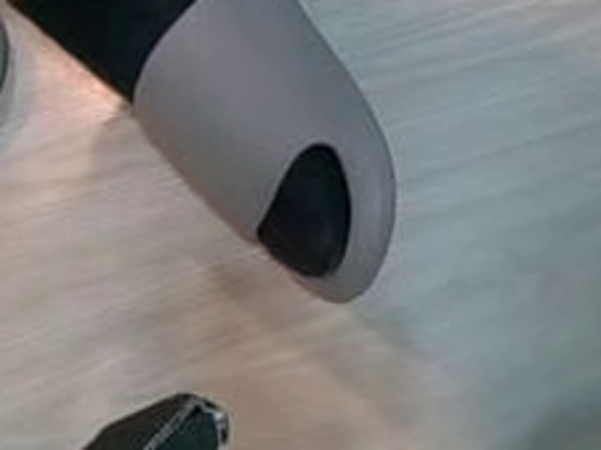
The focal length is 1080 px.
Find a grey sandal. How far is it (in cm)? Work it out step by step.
Position in the image: (245, 89)
Edge pixels: (158, 142), (322, 39)
Span in pixels = √((322 - 158)² + (142 - 39)²) = 194 px
Real span ≈ 9.6 cm
Depth = focal length · real span / span in pixels = 1080 · 9.6 / 194 = 53.4 cm
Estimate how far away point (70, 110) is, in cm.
61.9
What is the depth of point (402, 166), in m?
0.611
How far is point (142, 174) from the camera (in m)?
0.606
